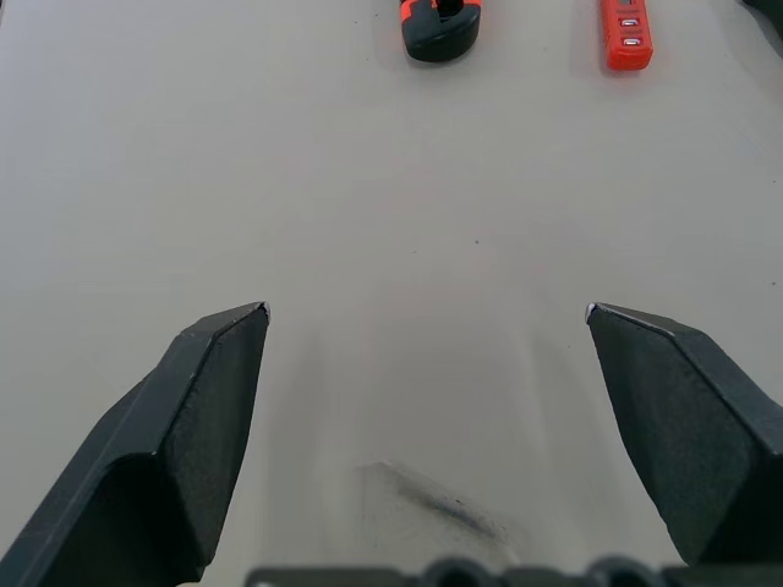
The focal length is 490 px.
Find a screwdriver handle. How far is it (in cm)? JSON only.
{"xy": [441, 28], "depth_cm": 20.9}
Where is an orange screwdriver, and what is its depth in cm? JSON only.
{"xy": [627, 33], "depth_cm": 20.7}
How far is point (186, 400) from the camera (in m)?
0.064
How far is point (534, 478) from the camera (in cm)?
14.1
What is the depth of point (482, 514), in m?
0.139
